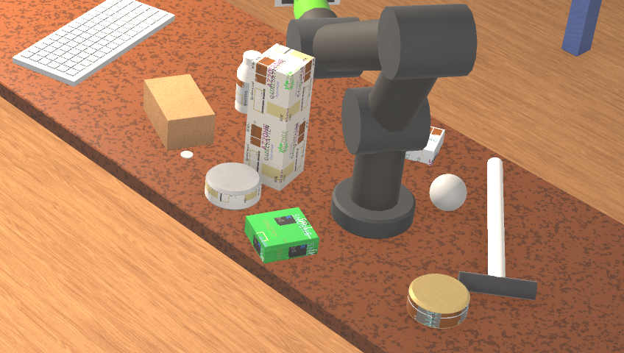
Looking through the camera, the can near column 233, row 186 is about 2.10 m away.
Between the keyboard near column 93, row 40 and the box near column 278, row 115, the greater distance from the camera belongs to the keyboard.
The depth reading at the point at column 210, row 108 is 2.23 m.
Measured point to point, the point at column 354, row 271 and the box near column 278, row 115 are 0.26 m apart.
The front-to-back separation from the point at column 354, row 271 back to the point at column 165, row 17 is 0.55 m.
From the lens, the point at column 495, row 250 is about 2.04 m away.
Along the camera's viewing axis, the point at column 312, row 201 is 2.14 m out.
